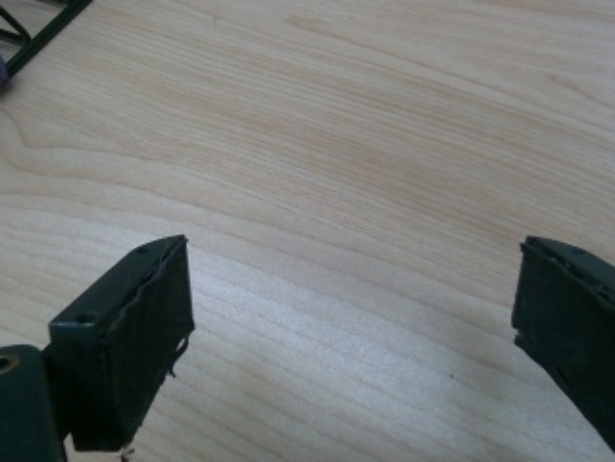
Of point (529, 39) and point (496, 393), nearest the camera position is point (496, 393).
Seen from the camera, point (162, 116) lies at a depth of 0.177 m.
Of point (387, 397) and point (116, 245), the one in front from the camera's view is point (387, 397).
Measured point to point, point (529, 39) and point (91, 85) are 0.192 m apart.
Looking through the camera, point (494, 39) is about 0.174 m away.
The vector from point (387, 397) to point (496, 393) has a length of 0.030 m.
